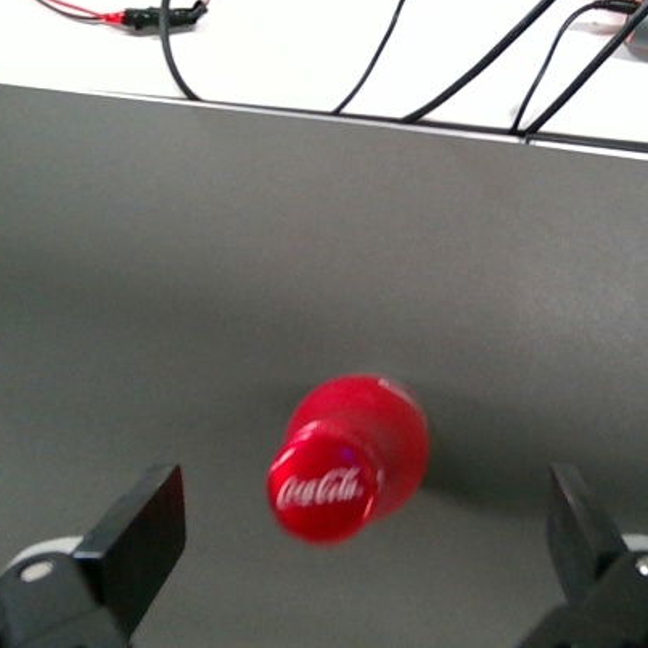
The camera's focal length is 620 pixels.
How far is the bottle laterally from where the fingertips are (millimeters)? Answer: left 5 mm
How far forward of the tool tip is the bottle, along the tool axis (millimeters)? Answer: approximately 28 mm
